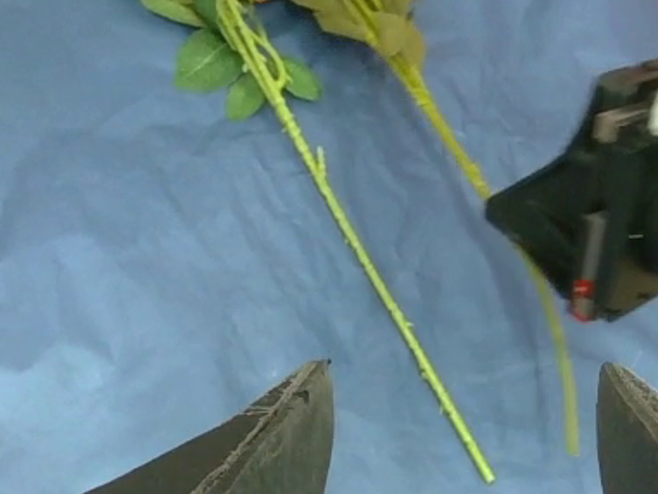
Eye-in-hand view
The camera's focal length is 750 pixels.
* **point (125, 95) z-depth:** 398 mm.
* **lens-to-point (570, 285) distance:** 299 mm.
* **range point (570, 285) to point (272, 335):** 143 mm.
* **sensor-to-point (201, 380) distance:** 346 mm.
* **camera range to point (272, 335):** 362 mm.
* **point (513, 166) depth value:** 430 mm.
